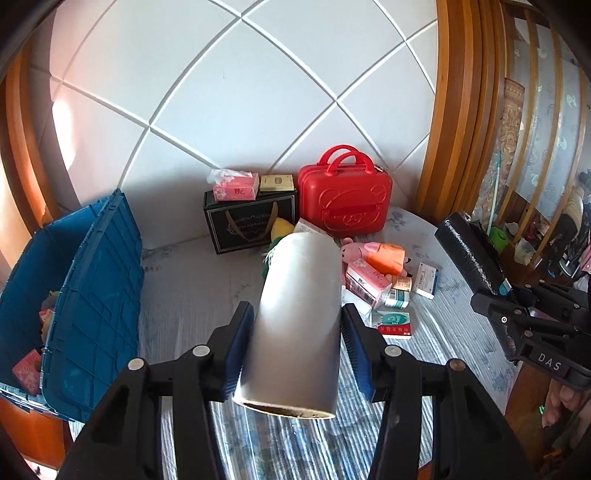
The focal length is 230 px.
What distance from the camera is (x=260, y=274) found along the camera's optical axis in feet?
2.163

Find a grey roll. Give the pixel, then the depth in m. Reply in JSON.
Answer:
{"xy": [299, 314], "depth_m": 0.101}

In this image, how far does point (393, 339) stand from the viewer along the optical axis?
486mm

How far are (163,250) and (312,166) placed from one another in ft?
1.986

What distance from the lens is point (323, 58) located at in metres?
0.523

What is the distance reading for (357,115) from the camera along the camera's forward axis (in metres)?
0.687

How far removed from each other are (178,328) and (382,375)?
0.583m

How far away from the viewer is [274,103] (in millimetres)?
592

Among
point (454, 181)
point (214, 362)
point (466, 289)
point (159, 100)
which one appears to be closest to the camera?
point (214, 362)

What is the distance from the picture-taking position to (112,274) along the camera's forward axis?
0.367 meters

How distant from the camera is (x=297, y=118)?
645 millimetres

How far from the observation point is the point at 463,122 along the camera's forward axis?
0.647 metres

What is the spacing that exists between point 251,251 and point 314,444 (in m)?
0.586

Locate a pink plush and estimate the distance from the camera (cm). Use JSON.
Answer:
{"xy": [373, 254], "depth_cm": 59.1}

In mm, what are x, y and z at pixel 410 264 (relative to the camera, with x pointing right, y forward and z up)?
(379, 676, -47)

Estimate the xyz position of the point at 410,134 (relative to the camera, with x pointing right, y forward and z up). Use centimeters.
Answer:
(49.7, 79.1, 49.5)

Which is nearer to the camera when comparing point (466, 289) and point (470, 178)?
point (466, 289)

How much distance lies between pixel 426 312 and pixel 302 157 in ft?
2.071

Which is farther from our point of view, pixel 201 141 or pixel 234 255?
pixel 234 255
